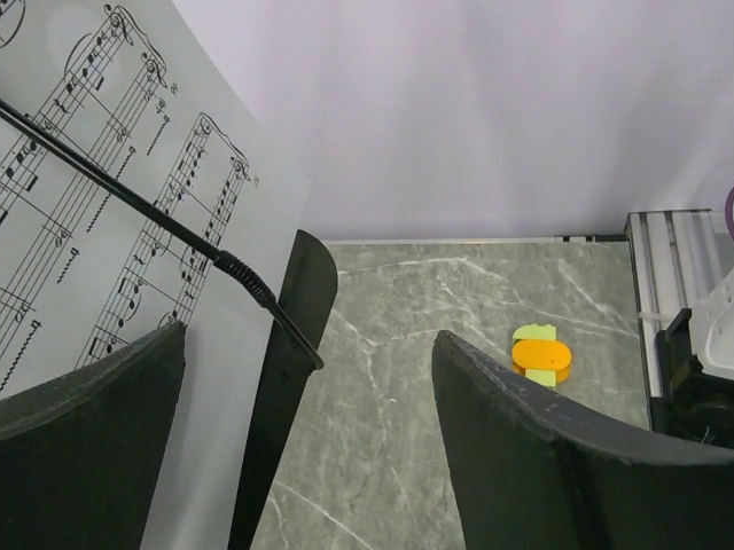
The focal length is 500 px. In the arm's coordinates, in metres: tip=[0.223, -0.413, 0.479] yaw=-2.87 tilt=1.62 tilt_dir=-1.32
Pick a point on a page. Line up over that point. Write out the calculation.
Page: at (9, 274)
Spot straight below the gripper: below the image
Error right in the image ≈ -0.055 m
Error up in the image ≈ -0.010 m (as if seen from straight overhead; perspective puts the point's pixel above the landing spot)
Image right, in the arm's axes = (cos(yaw), sin(yaw)) = (cos(-2.87), sin(-2.87)) = (-0.963, -0.268)
Image up, in the arm's axes = (-sin(yaw), cos(yaw)) = (0.268, -0.963)
Move = error right × image right + error up × image up = -0.055 × (-0.963, -0.268) + (-0.010) × (0.268, -0.963) = (0.050, 0.024) m
Goal = tip + move = (0.223, -0.413) + (0.050, 0.024) = (0.273, -0.389) m
Distance to move = √(0.050² + 0.024²) = 0.055 m
Lined up already (within 0.02 m)? 0.055 ≥ 0.02, so no
